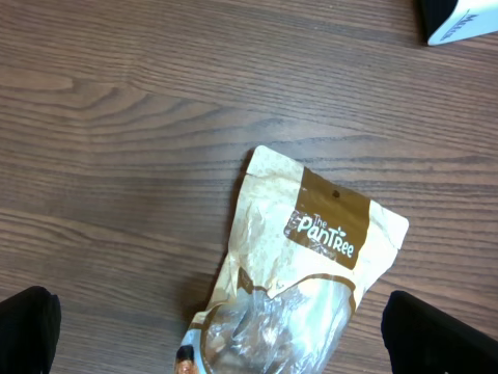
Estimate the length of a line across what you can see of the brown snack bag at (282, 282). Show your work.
Real size ≈ 11.5 cm
Endpoints: (224, 261), (354, 310)
Apparent size = √((354 - 224)² + (310 - 261)²) = 139 px
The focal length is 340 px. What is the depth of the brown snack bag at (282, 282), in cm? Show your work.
Distance = focal length × real size / apparent size = 340 × 11.5 / 139 = 28.1 cm
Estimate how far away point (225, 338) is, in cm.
26.4
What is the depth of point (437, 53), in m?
0.296
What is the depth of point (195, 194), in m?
0.297
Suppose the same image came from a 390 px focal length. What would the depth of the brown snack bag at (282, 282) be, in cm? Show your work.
Distance = focal length × real size / apparent size = 390 × 11.5 / 139 = 32.3 cm
